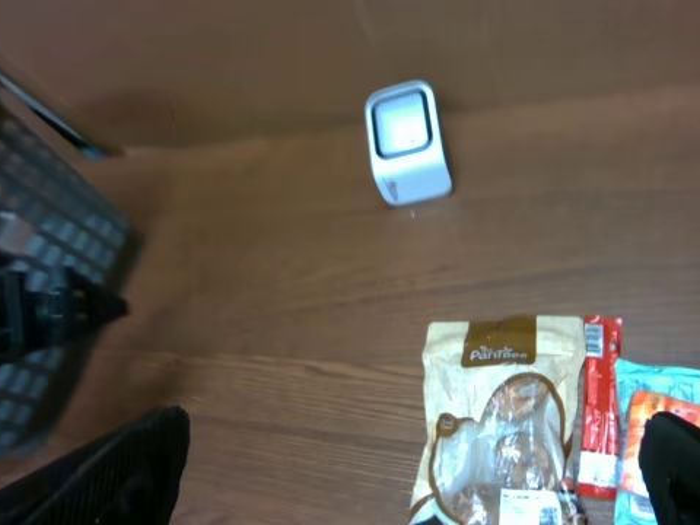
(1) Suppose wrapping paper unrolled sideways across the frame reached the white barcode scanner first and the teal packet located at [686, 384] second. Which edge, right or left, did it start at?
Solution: Left
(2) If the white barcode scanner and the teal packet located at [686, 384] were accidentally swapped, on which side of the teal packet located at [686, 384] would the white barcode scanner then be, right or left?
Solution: Right
